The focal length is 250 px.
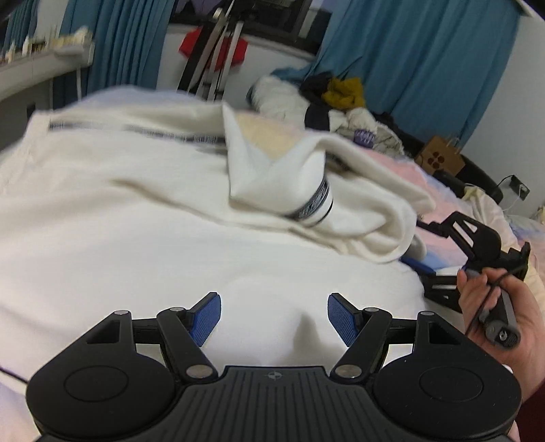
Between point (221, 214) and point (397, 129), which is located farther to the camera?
point (397, 129)

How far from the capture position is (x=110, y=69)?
4.067 feet

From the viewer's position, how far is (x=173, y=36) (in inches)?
48.13

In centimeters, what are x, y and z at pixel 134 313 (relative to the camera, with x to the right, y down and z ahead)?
(-9.5, 5.2, 15.3)

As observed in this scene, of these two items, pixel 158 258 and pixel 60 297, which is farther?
pixel 158 258

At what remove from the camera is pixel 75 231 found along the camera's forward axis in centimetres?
17.3

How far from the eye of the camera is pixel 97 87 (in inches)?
50.96

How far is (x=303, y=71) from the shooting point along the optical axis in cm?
131.6

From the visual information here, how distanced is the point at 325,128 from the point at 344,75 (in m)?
0.639

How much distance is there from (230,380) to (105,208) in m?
0.216

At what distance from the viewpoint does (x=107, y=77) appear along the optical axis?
127.9 cm

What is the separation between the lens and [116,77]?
4.221ft

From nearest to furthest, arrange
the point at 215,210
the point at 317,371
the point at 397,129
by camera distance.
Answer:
the point at 317,371 → the point at 215,210 → the point at 397,129

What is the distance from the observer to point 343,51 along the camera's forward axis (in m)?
1.260

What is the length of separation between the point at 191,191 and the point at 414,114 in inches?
74.73

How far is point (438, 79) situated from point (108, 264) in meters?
2.097

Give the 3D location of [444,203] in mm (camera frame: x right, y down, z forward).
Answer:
(495, -99, 625)

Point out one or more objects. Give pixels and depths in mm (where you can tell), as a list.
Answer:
- bunched sleeve [306, 190]
- bed [439, 190]: 668 mm
- cream garment [142, 218]: 217 mm
